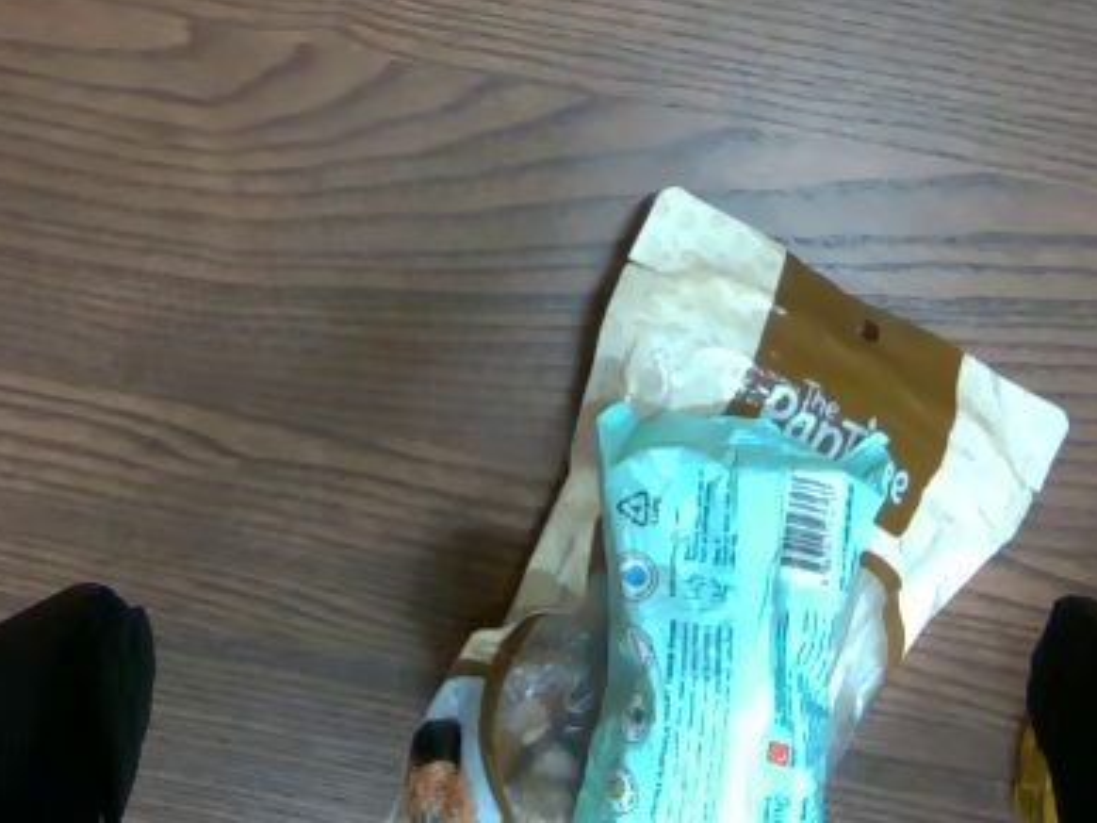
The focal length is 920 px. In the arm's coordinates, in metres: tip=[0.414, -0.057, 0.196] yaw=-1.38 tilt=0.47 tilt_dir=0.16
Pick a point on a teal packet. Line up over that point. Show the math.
Teal packet: at (736, 513)
Spot straight below the gripper: (559, 430)
Error right in the picture ≈ 0.046 m
Error up in the picture ≈ -0.016 m
Picture right, in the arm's axes = (cos(yaw), sin(yaw)) = (cos(-1.38), sin(-1.38)) = (0.190, -0.982)
Picture up, in the arm's axes = (-sin(yaw), cos(yaw)) = (0.982, 0.190)
Move = error right × picture right + error up × picture up = 0.046 × (0.190, -0.982) + (-0.016) × (0.982, 0.190) = (-0.007, -0.048) m
New position = tip + move = (0.414, -0.057) + (-0.007, -0.048) = (0.407, -0.105) m
Length of the move = √((-0.007)² + (-0.048)²) = 0.049 m
Lined up before moving (within 0.02 m)? 0.049 ≥ 0.02, so no
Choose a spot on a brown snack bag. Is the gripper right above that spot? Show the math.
Brown snack bag: at (736, 337)
Spot straight below the gripper: (559, 430)
Error right in the picture ≈ 0.050 m
Error up in the picture ≈ 0.030 m
Picture right, in the arm's axes = (cos(yaw), sin(yaw)) = (cos(-1.38), sin(-1.38)) = (0.190, -0.982)
Picture up, in the arm's axes = (-sin(yaw), cos(yaw)) = (0.982, 0.190)
Move = error right × picture right + error up × picture up = 0.050 × (0.190, -0.982) + 0.030 × (0.982, 0.190) = (0.039, -0.043) m
New position = tip + move = (0.414, -0.057) + (0.039, -0.043) = (0.453, -0.100) m
Length of the move = √(0.039² + (-0.043)²) = 0.058 m
Lined up (within 0.02 m)? 0.058 ≥ 0.02, so no
